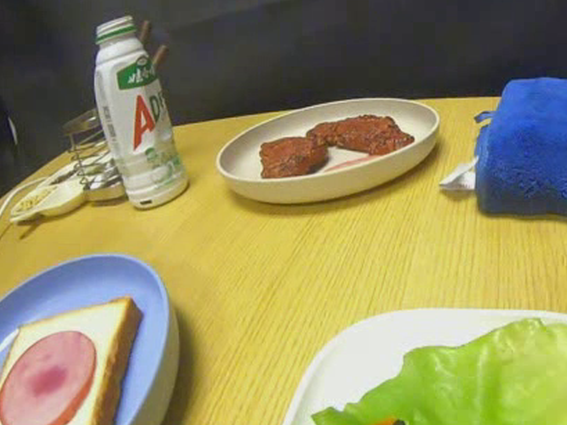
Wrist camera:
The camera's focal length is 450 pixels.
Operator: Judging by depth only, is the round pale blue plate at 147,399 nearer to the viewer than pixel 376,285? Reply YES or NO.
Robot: YES
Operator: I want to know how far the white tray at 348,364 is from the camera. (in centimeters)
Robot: About 20 cm.
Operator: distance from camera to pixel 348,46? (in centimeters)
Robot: Depth: 67 cm.
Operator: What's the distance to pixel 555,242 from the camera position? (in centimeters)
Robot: 24 cm or so.
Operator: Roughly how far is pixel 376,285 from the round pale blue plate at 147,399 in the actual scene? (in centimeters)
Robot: Around 15 cm, point to point.
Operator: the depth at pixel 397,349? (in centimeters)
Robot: Maybe 20 cm.
